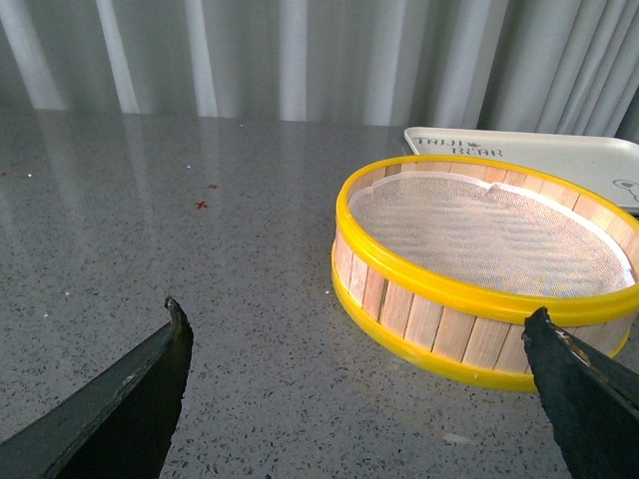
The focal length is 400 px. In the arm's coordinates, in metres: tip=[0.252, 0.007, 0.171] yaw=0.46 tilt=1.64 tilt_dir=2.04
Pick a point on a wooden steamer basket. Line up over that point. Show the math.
Wooden steamer basket: pixel (455, 328)
Spot straight below the gripper: below the image
Error right in the image ≈ 0.069 m
Error up in the image ≈ 0.094 m
Image right, in the arm's axes = (cos(yaw), sin(yaw)) = (cos(0.46), sin(0.46)) = (0.896, 0.444)
Image up, in the arm's axes = (-sin(yaw), cos(yaw)) = (-0.444, 0.896)
Move = error right · image right + error up · image up = 0.069 · (0.896, 0.444) + 0.094 · (-0.444, 0.896) = (0.020, 0.115) m
New position = tip + move = (0.252, 0.007) + (0.020, 0.115) = (0.272, 0.122) m
Distance to move = √(0.020² + 0.115²) = 0.117 m
Lined up before the move (within 0.02 m)? 0.117 ≥ 0.02, so no
